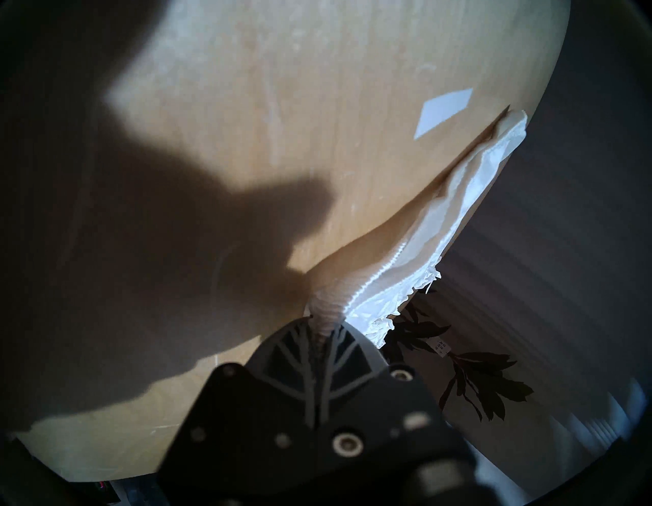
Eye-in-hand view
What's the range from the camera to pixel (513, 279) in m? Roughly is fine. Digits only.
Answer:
1.02
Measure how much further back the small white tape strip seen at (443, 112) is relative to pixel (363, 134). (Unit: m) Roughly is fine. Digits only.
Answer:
0.03
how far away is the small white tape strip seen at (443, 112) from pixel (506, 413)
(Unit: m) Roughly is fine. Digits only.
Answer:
1.69
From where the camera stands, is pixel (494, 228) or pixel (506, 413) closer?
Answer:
pixel (494, 228)
